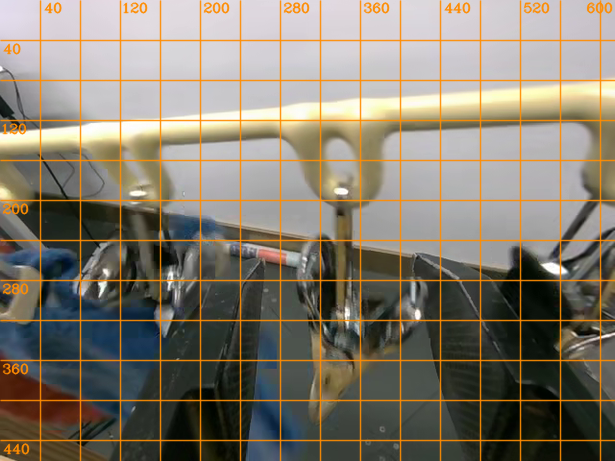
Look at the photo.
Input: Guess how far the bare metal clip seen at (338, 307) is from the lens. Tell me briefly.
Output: Estimated at 11.5 centimeters.
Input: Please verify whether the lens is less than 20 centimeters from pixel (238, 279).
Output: Yes
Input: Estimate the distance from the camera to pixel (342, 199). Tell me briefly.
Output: Approximately 9.4 centimeters.
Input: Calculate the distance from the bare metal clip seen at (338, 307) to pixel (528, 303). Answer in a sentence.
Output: It's about 5.5 centimeters.
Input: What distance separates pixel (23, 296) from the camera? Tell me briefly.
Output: Depth: 15.8 centimeters.
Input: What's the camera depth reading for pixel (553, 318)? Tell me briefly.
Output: Somewhere near 6.8 centimeters.
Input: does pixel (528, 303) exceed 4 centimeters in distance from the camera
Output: Yes
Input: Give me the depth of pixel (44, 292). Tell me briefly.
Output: Estimated at 17.4 centimeters.
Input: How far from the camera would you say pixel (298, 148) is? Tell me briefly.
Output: About 8.3 centimeters.
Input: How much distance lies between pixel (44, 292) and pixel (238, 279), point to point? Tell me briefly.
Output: roughly 14.4 centimeters
